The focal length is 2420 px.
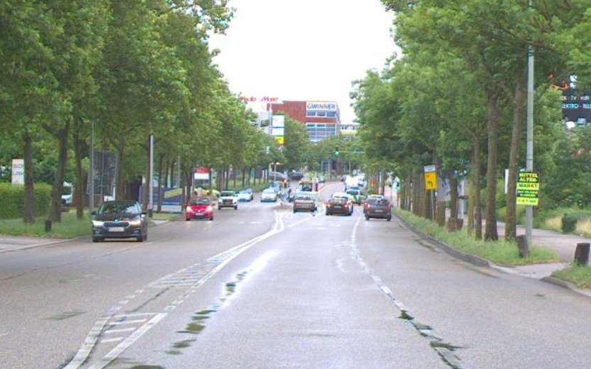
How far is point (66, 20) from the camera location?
168ft

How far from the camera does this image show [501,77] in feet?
243

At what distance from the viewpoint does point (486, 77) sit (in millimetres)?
75337

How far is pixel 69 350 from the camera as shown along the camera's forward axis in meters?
23.7

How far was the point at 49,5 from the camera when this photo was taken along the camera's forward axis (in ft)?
166

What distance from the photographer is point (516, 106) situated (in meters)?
74.0

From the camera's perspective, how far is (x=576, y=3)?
4495 cm

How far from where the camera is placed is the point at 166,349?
23.9 meters
